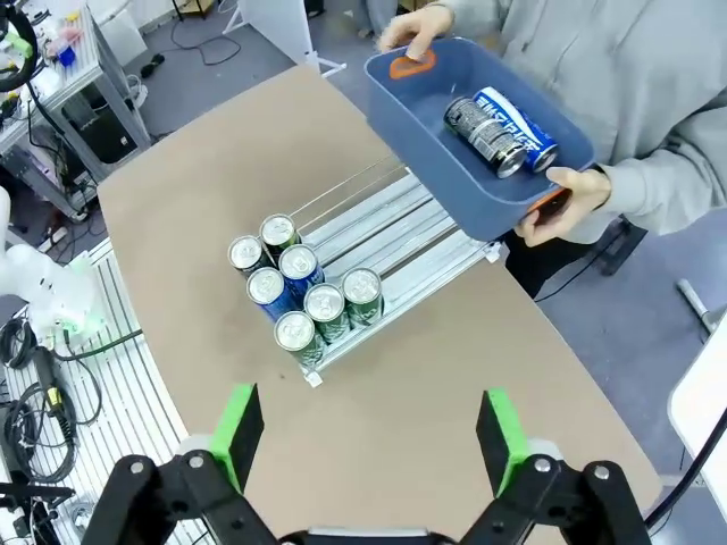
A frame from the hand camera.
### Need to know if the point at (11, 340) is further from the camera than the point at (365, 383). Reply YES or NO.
YES.

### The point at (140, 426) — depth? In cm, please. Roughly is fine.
73

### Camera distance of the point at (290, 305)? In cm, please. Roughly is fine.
58

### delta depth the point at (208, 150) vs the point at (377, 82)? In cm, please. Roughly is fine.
35

